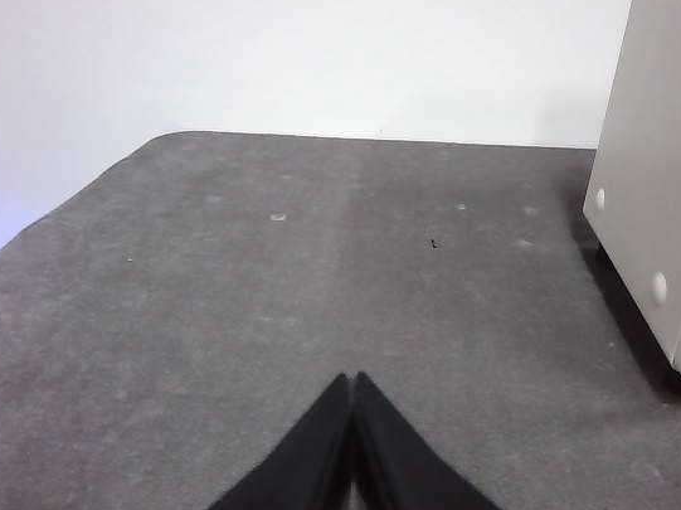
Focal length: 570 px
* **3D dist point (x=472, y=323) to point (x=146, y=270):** 9.8 inches
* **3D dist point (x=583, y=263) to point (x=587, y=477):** 8.7 inches
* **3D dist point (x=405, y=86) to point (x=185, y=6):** 10.9 inches
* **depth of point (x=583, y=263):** 18.0 inches
